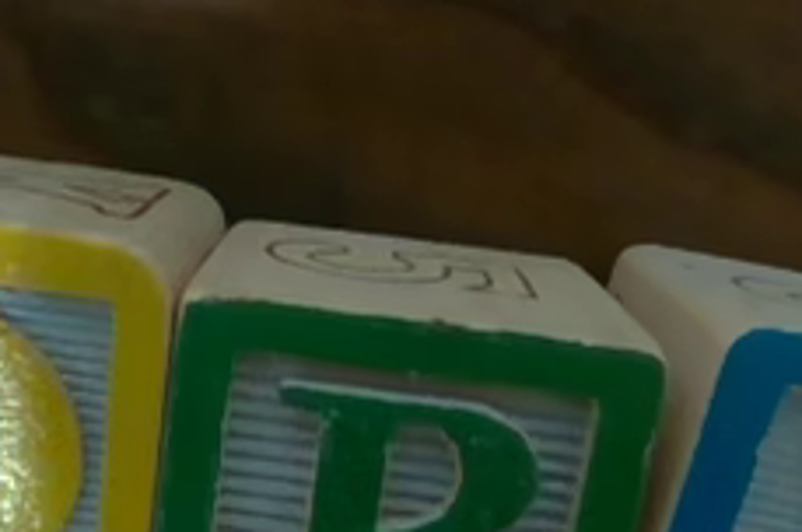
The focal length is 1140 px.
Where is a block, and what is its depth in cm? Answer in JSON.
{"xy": [418, 379], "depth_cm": 6.8}
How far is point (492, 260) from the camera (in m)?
0.089
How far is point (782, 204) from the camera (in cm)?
9.4
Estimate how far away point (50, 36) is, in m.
0.094
